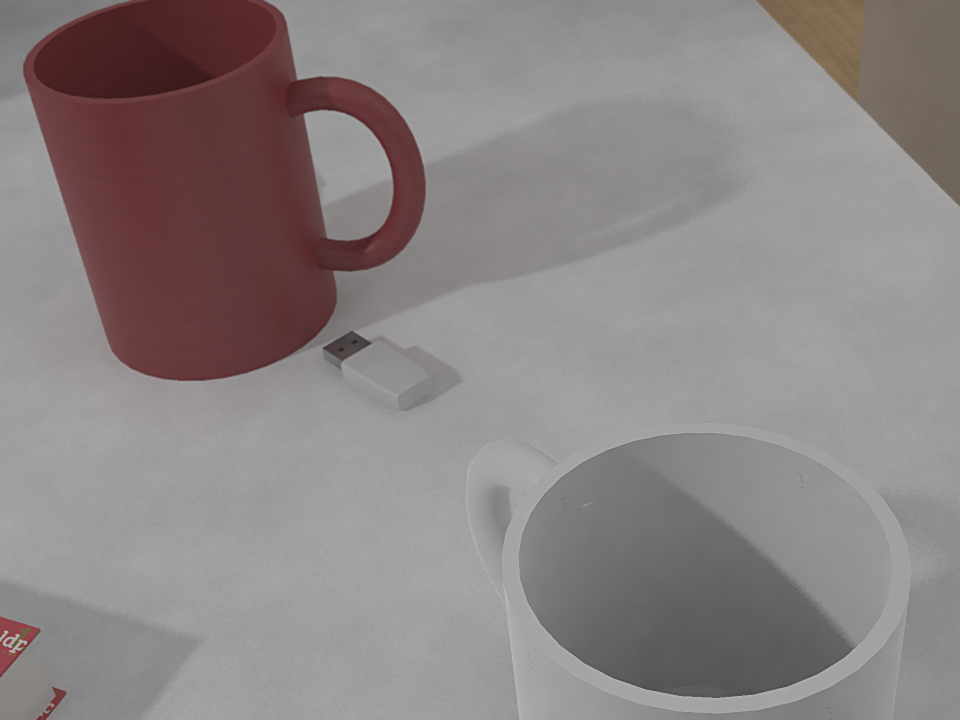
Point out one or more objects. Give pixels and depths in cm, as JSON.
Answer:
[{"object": "mug", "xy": [205, 181], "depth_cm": 38.7}]

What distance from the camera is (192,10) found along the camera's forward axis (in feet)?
1.414

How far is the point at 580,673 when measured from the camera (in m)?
0.221

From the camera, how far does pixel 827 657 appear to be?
0.919 feet

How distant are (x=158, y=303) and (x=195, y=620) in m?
0.107

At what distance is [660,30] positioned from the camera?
60.0 centimetres

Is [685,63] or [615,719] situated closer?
[615,719]

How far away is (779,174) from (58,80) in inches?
9.72

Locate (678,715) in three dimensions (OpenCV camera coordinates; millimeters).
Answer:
(31, 55, 214)

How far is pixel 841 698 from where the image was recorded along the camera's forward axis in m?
0.218

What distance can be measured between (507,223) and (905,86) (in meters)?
0.450

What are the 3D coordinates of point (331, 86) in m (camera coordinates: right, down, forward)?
(-0.042, -0.078, 0.395)

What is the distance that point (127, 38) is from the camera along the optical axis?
43.2cm

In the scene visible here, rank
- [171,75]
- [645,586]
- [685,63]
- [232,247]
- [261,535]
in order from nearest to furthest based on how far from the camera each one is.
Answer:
[645,586] < [261,535] < [232,247] < [171,75] < [685,63]

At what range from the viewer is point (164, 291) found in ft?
1.334

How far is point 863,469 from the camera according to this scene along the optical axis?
367 millimetres

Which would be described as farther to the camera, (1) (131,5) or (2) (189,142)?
(1) (131,5)

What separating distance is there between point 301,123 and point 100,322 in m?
0.103
